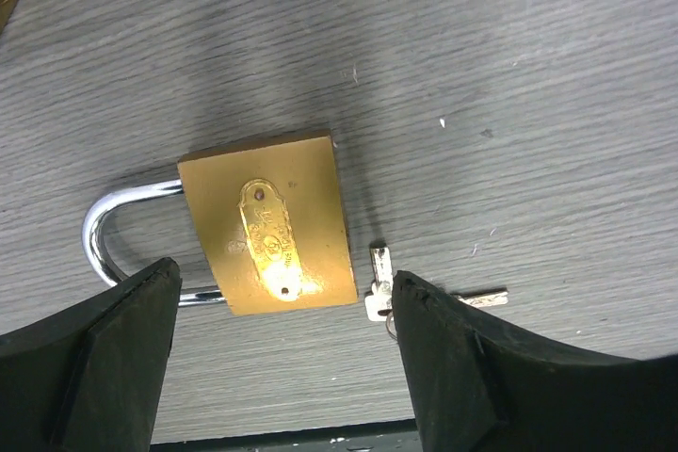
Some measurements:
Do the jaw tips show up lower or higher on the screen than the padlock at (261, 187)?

lower

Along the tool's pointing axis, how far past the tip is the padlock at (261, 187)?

0.9 centimetres

